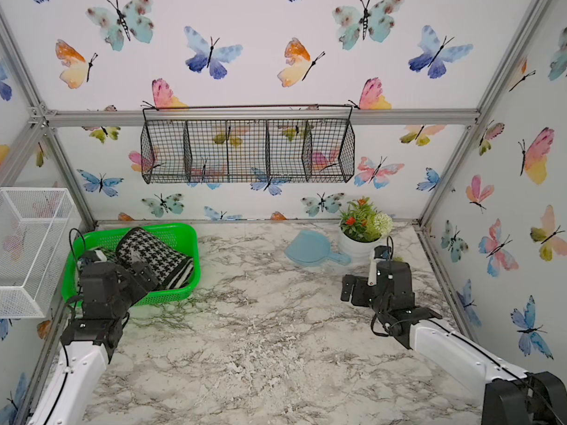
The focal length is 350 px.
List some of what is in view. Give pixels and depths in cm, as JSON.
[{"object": "flower plant in white pot", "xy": [362, 228], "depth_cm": 100.8}, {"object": "white wire mesh basket", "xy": [13, 266], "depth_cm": 61.9}]
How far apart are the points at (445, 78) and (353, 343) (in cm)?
72.2
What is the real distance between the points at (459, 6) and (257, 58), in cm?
44.8
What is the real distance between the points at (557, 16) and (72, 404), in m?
1.180
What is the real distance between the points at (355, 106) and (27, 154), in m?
0.863
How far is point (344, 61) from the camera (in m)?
0.860
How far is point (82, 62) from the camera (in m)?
0.863
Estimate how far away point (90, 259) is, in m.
0.712
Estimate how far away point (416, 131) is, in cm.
101.6
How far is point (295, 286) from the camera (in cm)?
106.5
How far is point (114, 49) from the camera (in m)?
0.844
